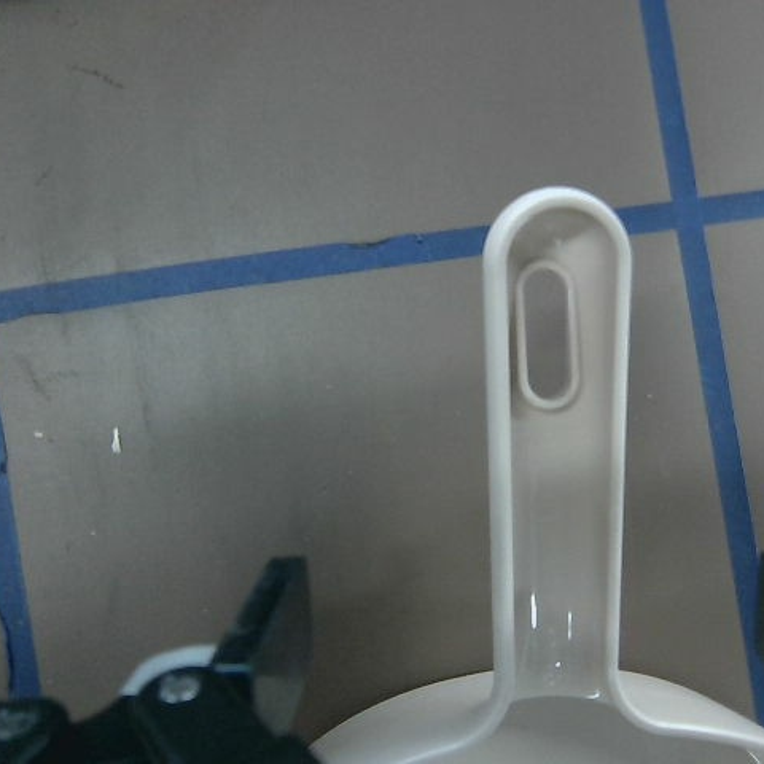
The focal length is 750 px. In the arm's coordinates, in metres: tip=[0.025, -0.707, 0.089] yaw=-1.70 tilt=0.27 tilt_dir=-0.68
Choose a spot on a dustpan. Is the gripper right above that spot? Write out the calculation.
Dustpan: at (596, 699)
Where the gripper would land: (482, 501)
Gap right in the image ≈ 0.036 m
Gap up in the image ≈ -0.065 m
Image right, in the arm's axes = (cos(yaw), sin(yaw)) = (cos(-1.70), sin(-1.70)) = (-0.129, -0.992)
Image up, in the arm's axes = (-sin(yaw), cos(yaw)) = (0.992, -0.129)
Move = gap right × image right + gap up × image up = 0.036 × (-0.129, -0.992) + (-0.065) × (0.992, -0.129) = (-0.069, -0.027) m
Goal = tip + move = (0.025, -0.707) + (-0.069, -0.027) = (-0.044, -0.734) m
Distance to move = √((-0.069)² + (-0.027)²) = 0.074 m
Lined up (within 0.02 m)? 0.074 ≥ 0.02, so no
